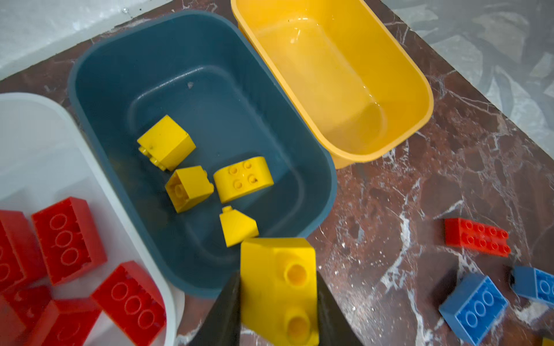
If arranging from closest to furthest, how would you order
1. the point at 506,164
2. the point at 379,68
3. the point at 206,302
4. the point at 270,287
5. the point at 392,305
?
the point at 270,287 → the point at 206,302 → the point at 392,305 → the point at 379,68 → the point at 506,164

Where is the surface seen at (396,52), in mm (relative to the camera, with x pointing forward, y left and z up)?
(239, -148, 138)

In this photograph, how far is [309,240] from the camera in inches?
8.83

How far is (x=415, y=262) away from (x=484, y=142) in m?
0.219

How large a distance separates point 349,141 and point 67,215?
0.311m

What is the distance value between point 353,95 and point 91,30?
1.263 feet

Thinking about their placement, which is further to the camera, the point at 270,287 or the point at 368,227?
the point at 368,227

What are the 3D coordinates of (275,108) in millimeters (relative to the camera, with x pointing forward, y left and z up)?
(213, 0, 65)

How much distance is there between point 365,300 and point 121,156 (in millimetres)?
285

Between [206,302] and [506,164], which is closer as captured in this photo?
[206,302]

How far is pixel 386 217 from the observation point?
24.5cm

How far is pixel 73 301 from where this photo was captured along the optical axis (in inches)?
6.44

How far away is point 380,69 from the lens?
0.861 feet

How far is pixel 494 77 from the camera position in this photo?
0.353m

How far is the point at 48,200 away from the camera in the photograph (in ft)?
0.639

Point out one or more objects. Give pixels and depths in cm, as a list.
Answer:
- teal tub (185, 75): 24.8 cm
- yellow lego (278, 287): 7.2 cm

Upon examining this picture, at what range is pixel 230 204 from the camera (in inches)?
8.64

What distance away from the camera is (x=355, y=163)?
259mm
